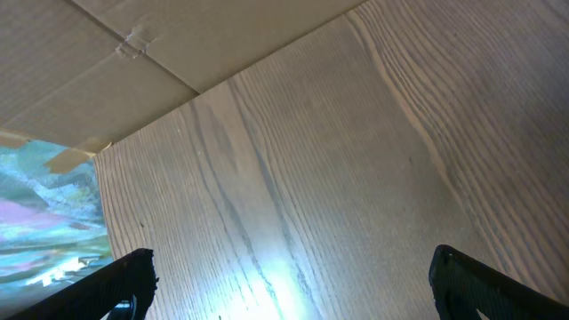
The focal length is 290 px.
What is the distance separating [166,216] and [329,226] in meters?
0.225

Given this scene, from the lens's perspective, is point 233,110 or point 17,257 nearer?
point 233,110

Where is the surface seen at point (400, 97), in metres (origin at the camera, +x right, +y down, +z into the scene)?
(0.140, -0.078, 0.355)

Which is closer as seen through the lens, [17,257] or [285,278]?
[285,278]

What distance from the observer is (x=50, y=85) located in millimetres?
318

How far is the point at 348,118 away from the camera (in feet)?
1.200

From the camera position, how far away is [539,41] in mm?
329

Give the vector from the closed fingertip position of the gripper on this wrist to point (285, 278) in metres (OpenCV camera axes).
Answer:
(0.000, 0.106, 0.247)

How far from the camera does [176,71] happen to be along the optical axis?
0.376 metres

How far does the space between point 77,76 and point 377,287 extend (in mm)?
408

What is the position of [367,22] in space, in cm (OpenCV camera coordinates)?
(11.0, -18.7, 38.8)

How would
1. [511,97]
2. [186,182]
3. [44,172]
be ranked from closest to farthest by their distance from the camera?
[511,97] < [186,182] < [44,172]

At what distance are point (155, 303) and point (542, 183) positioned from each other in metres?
0.476

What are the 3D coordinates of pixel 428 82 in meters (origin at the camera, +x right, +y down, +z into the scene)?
(0.173, -0.096, 0.350)

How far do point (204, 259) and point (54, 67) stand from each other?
0.902ft

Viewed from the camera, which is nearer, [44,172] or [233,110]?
[233,110]

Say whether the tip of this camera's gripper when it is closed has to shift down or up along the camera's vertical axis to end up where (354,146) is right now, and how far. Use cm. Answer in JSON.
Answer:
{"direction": "up", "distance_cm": 5.2}

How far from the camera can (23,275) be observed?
0.483 meters

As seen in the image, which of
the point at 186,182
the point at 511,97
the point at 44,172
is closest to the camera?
the point at 511,97

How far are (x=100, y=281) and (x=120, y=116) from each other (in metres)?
0.395

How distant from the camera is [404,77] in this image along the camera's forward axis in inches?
14.14

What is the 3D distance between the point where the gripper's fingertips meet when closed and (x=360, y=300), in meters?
0.265

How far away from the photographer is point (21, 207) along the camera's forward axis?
0.447 m

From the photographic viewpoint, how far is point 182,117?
16.95 inches

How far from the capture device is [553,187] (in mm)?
294

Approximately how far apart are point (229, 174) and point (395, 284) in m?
0.239

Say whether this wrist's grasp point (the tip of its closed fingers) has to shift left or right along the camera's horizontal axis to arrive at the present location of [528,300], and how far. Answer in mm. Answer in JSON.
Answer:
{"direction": "right", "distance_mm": 51}
